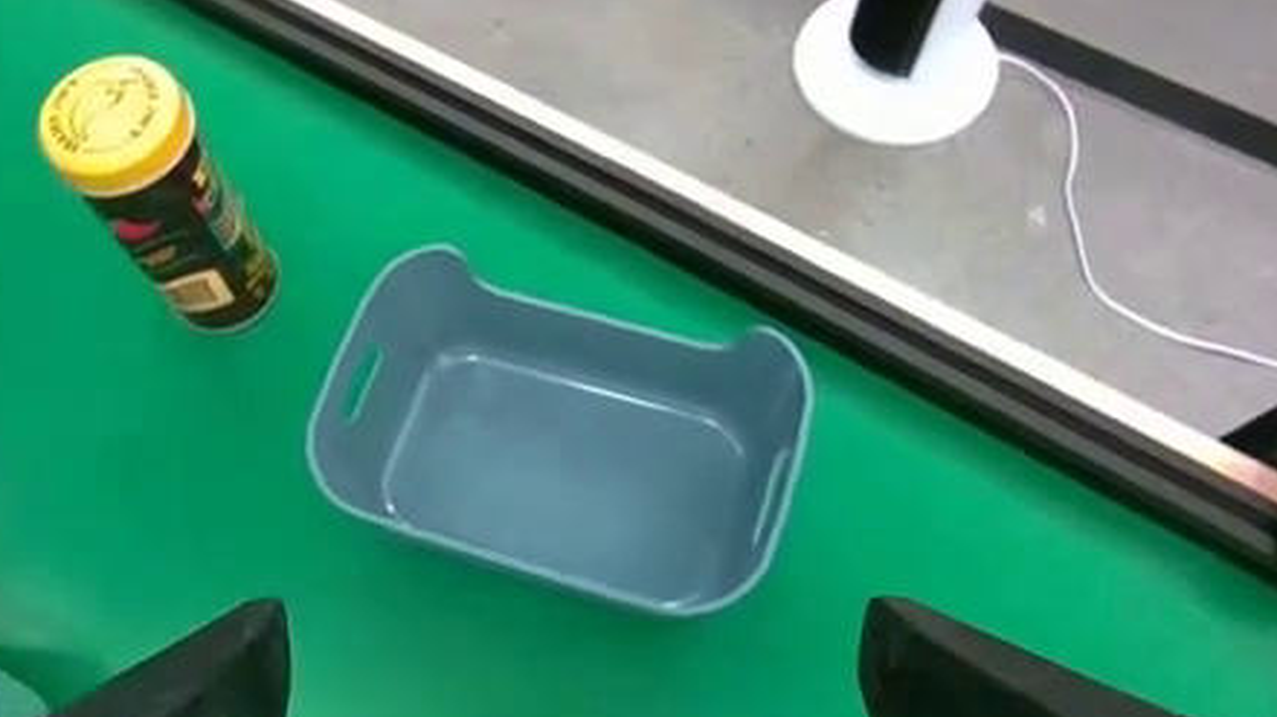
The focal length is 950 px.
Question: What is the real-world size of the yellow-lidded jar at (x=117, y=126) at its longest?
Answer: 112 mm

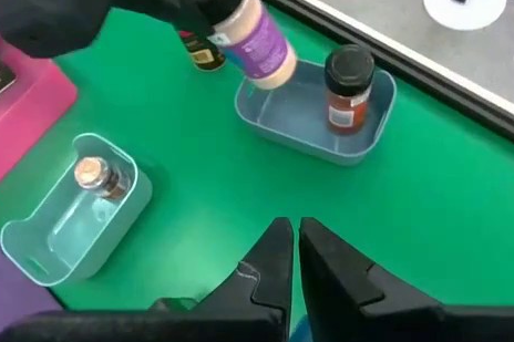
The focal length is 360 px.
Question: What is the real-world size of the pale teal bin at (x=59, y=244) at its longest?
Answer: 161 mm

